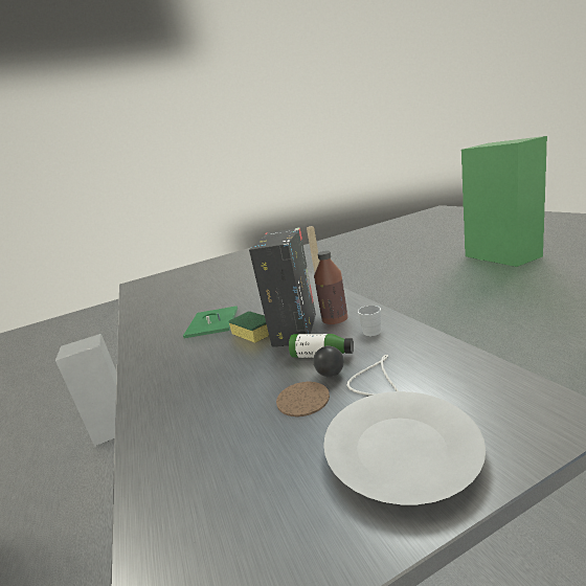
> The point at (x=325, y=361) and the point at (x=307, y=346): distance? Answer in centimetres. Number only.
9.0
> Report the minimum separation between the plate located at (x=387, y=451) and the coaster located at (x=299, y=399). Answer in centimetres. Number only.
5.1
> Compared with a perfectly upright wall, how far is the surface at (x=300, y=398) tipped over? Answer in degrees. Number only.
90
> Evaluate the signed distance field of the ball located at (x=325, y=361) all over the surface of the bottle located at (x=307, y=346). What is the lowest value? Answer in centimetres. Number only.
1.4
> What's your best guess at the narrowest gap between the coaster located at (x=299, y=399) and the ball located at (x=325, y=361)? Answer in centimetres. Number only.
1.5
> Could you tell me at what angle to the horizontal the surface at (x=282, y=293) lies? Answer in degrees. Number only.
90
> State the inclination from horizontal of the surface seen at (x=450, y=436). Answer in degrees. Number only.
21
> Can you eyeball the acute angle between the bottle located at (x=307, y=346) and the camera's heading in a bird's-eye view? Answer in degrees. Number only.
67
